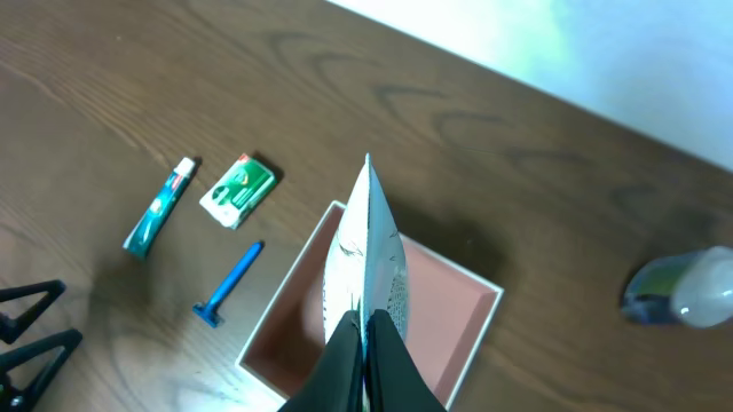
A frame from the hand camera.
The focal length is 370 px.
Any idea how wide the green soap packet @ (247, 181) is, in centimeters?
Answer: approx. 6 cm
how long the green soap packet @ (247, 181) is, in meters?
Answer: approx. 0.09 m
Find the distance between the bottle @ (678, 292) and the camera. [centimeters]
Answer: approx. 33 cm
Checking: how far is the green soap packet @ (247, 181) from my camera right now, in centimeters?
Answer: approx. 48 cm
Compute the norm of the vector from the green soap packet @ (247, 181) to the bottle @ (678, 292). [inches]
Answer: approx. 19 in
